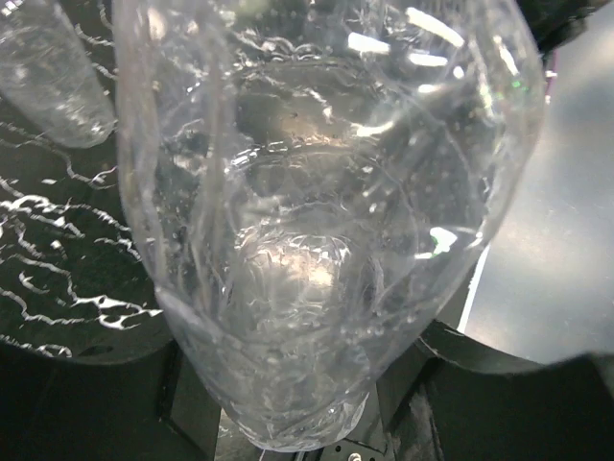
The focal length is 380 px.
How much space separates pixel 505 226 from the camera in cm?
47.6

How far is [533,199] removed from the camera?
0.49 metres

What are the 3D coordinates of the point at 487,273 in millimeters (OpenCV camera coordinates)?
(221, 48, 459)

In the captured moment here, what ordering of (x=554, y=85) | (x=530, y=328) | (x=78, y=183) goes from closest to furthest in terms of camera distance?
(x=78, y=183) < (x=530, y=328) < (x=554, y=85)

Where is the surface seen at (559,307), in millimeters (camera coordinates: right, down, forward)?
(327, 96, 481)

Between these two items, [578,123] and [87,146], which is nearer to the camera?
[87,146]

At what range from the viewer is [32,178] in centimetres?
34.3

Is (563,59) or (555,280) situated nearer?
(555,280)

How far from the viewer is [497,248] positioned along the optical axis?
468 millimetres

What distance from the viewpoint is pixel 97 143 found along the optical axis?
362 mm

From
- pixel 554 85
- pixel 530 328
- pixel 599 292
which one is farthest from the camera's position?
pixel 554 85

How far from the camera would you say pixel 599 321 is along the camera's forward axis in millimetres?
497

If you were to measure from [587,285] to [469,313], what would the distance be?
0.631 feet

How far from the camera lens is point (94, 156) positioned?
36.0 centimetres

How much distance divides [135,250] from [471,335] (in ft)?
1.26

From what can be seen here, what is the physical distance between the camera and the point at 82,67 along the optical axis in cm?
27.2

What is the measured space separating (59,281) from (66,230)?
1.89 inches

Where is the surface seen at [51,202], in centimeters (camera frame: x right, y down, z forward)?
(-24.0, -3.0, 34.5)

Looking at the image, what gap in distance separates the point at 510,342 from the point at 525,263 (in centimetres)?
10.2

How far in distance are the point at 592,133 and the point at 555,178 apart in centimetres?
10.6

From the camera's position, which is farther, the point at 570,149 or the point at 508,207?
the point at 570,149

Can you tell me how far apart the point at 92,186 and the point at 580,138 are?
63.2 centimetres

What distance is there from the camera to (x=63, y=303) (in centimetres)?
33.7
